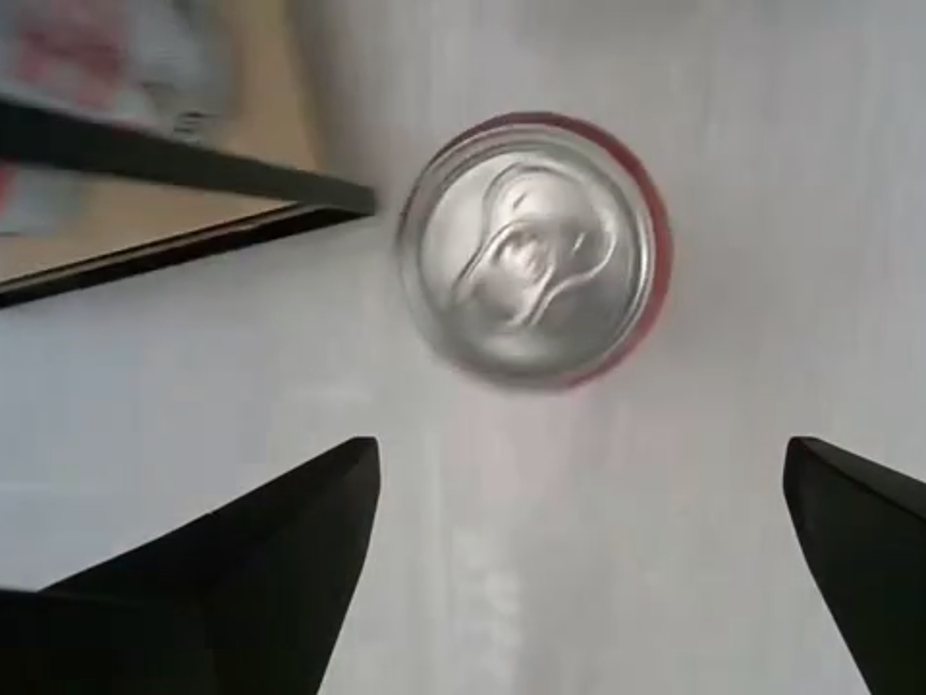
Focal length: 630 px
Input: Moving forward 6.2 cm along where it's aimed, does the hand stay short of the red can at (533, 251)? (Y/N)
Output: N
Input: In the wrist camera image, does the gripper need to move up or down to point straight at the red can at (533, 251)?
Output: Up, toward the red can at (533, 251).
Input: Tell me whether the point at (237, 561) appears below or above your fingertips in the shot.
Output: In the shot, the point at (237, 561) is below the fingertips.
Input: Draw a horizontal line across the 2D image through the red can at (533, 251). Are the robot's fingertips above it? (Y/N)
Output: N.
